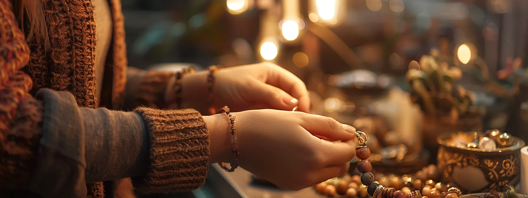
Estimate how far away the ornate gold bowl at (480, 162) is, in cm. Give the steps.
Opposite edges: (437, 162), (520, 162)
Actual size: about 14.5 cm
Size in the image = 520 - 437 = 83 px
Focal length: about 360 px
Distance from the camera = focal length * actual size / size in the image = 360 * 14.5 / 83 = 62.9 cm
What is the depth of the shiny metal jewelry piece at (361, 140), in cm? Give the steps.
Opposite edges: (359, 130), (359, 148)
Actual size: about 3.1 cm
Size in the image = 148 - 130 = 18 px
Distance from the camera = focal length * actual size / size in the image = 360 * 3.1 / 18 = 62.0 cm
